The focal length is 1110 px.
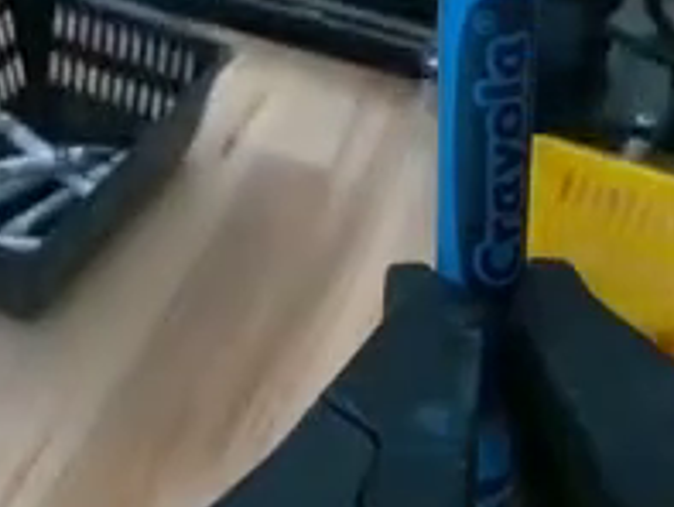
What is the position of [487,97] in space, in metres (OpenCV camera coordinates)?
(0.013, -0.013, 0.092)

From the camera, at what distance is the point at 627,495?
0.065 m

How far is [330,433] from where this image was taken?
0.071 meters

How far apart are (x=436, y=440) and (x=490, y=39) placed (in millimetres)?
36

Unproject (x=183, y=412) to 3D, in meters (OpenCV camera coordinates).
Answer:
(-0.055, 0.056, 0.413)

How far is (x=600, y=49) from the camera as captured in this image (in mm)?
546

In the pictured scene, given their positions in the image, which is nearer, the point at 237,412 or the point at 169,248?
the point at 237,412

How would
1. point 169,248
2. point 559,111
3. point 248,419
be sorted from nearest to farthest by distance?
1. point 248,419
2. point 169,248
3. point 559,111

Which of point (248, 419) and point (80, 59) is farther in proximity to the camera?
point (80, 59)

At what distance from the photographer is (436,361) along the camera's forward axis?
3.20 inches

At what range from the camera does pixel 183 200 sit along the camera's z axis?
49.5cm

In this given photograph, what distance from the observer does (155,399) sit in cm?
41.7

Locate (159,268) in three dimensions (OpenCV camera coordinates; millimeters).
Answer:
(-72, 5, 462)

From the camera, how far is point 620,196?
18.01 inches

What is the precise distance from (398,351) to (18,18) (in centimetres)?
46.7

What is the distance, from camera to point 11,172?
1.524 ft

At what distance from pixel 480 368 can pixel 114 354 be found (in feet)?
1.182

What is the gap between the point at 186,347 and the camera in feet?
1.431

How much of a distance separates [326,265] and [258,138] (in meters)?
0.088

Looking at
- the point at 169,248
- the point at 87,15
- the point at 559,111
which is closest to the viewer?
the point at 169,248

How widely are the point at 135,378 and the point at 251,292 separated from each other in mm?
62

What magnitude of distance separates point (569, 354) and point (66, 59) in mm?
475

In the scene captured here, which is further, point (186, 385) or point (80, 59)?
point (80, 59)
